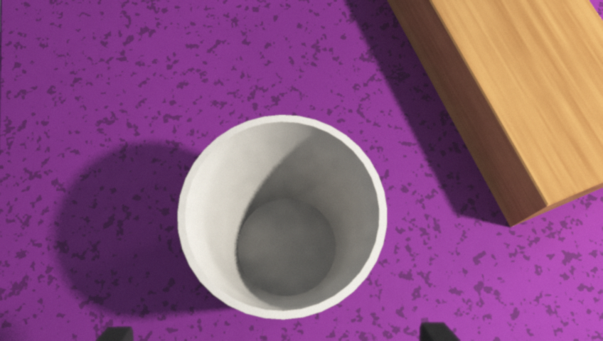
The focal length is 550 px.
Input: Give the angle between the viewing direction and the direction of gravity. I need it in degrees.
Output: 18
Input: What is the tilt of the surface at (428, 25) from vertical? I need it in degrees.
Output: 0
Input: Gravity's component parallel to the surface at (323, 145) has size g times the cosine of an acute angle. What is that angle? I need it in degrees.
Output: 9
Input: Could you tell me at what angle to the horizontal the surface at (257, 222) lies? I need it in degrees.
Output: 0
